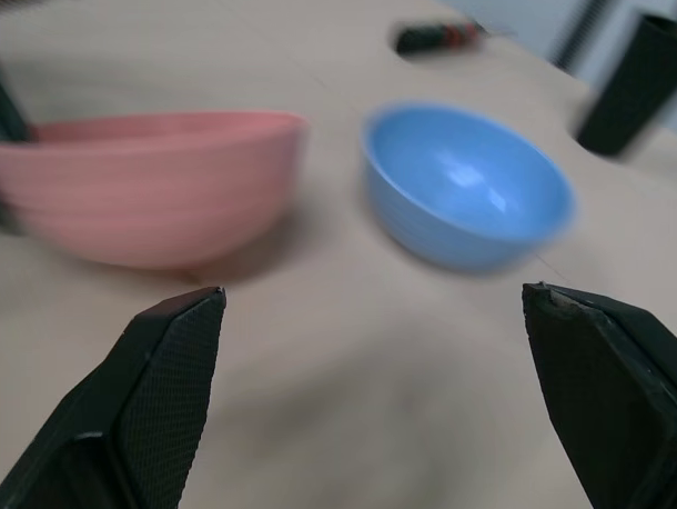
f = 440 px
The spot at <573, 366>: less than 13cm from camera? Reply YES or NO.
YES
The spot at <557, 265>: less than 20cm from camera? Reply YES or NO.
NO
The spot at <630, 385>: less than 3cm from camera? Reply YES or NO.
NO
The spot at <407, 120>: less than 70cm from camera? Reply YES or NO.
YES
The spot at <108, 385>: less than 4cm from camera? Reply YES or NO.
NO
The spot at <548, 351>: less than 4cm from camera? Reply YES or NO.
NO
